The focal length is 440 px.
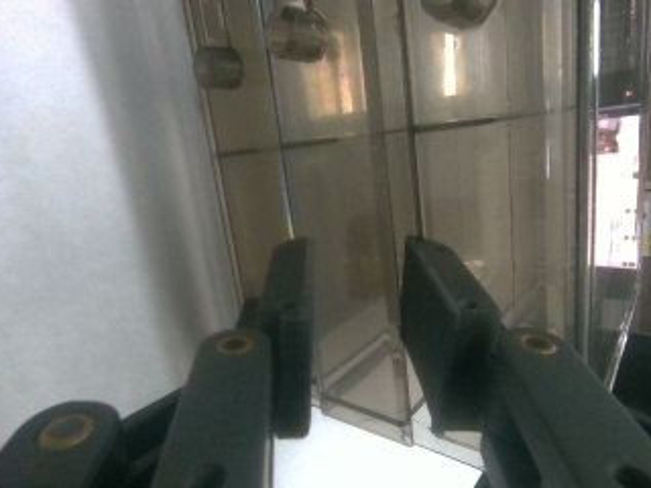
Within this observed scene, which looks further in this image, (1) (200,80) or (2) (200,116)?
(2) (200,116)

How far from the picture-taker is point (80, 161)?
113mm

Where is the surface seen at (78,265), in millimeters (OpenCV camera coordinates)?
(-65, 6, 114)

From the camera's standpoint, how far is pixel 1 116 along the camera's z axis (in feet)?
0.325

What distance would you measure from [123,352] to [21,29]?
0.086m

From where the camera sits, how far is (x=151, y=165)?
0.127 meters

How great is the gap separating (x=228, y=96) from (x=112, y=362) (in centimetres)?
8.0

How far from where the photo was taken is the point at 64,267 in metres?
0.112

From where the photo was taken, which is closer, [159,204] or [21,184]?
[21,184]

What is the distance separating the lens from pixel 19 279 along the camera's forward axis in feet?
0.343

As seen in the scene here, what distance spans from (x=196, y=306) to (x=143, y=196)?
39 millimetres

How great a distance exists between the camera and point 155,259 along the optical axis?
0.427 feet

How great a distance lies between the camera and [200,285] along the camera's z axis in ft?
0.469

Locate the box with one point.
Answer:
[458, 184]

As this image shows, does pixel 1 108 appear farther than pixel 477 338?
Yes

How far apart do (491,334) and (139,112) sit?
108 mm

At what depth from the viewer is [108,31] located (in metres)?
0.115

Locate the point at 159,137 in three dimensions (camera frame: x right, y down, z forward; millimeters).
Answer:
(-48, -31, 128)
